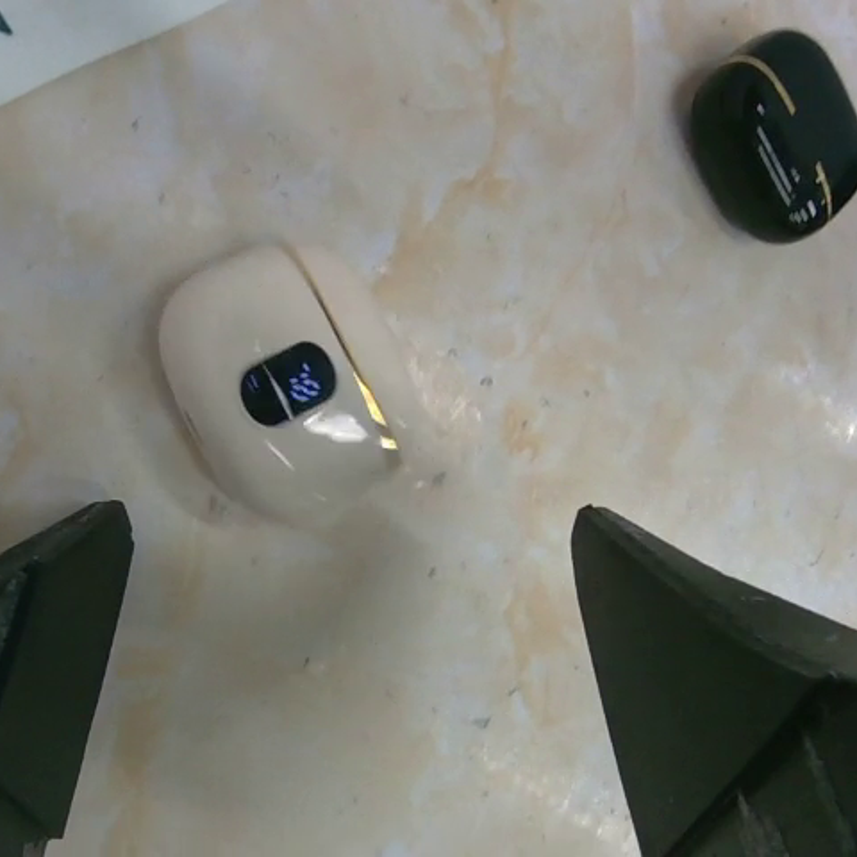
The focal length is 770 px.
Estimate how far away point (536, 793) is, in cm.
19.7
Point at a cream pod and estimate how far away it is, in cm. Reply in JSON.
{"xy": [290, 402], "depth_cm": 14.3}
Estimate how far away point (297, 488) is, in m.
0.149
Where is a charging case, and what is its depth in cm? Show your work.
Location: (777, 134)
Edge pixels: (734, 55), (821, 229)
Apparent size = sqrt((821 - 734)**2 + (229 - 55)**2) = 195 px
Physical size ~ 5.2 cm
Distance = focal length * physical size / apparent size = 770 * 5.2 / 195 = 20.5 cm
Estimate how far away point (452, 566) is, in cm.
18.6
